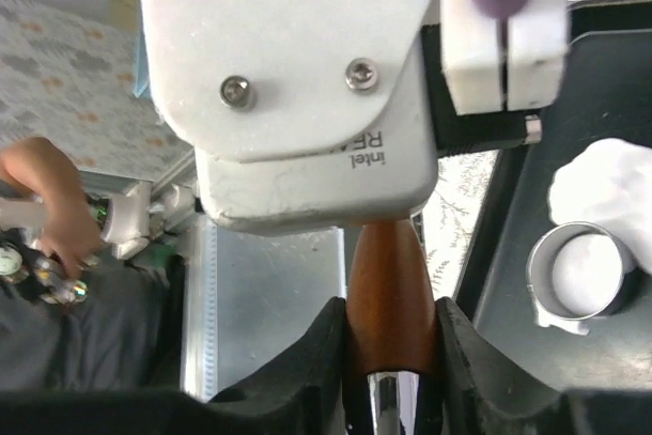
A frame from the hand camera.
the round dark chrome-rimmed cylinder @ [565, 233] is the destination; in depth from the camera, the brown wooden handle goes farther
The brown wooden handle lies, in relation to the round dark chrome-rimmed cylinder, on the left side of it in the image.
